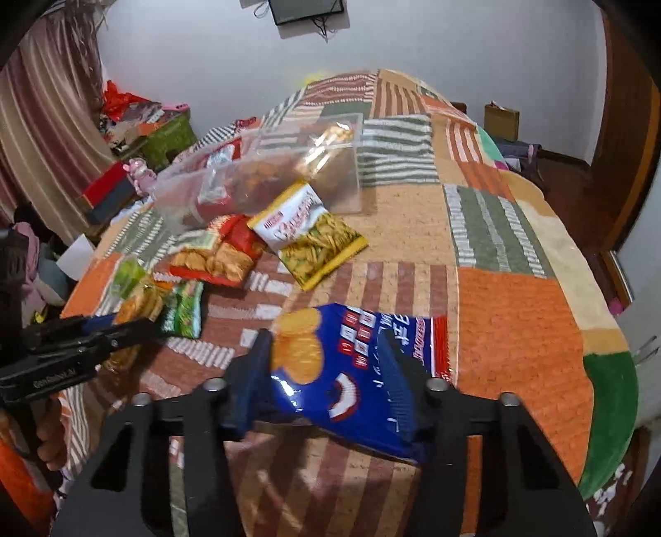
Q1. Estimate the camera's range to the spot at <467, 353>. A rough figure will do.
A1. Approximately 14 centimetres

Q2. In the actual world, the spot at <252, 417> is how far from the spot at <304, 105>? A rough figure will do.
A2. Approximately 63 centimetres

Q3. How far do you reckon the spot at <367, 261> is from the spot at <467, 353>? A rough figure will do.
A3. Approximately 10 centimetres

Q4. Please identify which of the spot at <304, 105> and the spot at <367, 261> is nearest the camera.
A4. The spot at <367, 261>

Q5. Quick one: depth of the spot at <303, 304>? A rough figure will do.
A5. Approximately 18 centimetres

